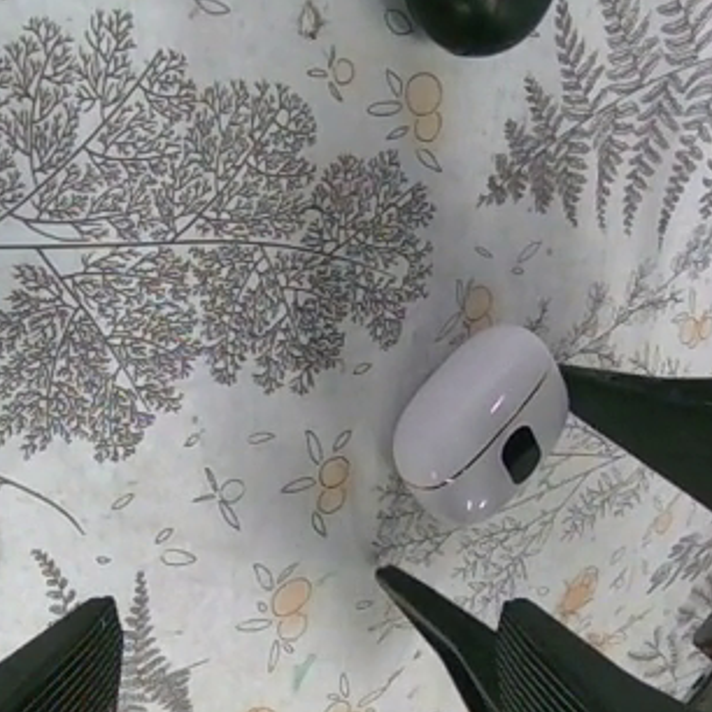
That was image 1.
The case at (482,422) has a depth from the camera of 260 millimeters.
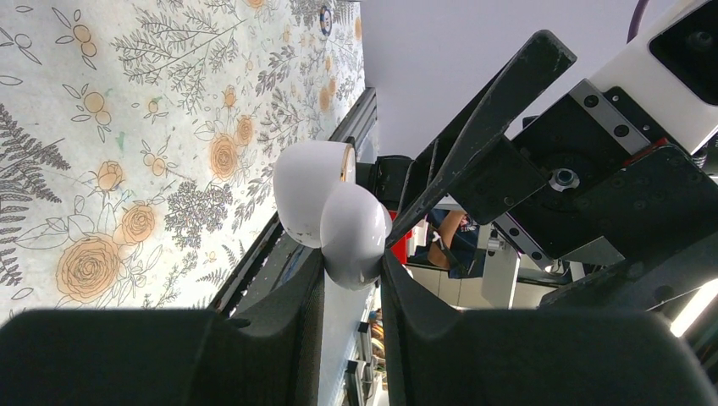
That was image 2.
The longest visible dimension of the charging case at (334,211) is 36 millimeters.
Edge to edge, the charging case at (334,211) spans 23 millimeters.
